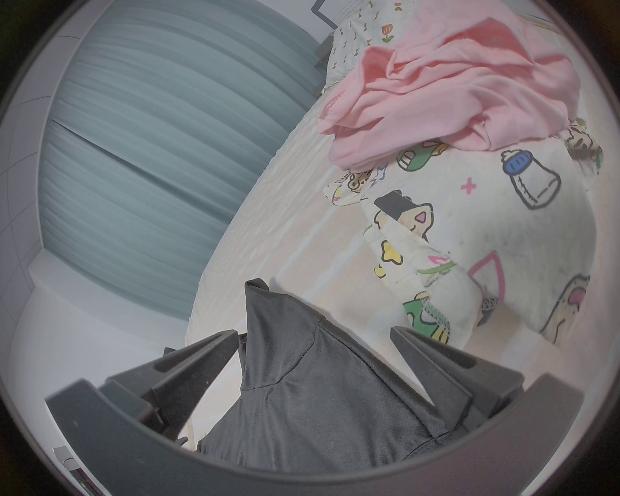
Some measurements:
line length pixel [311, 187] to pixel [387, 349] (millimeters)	281
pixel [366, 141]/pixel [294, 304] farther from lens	pixel [294, 304]
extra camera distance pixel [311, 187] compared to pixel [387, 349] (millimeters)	203
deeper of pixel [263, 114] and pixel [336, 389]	pixel [263, 114]
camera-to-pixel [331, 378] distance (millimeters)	118
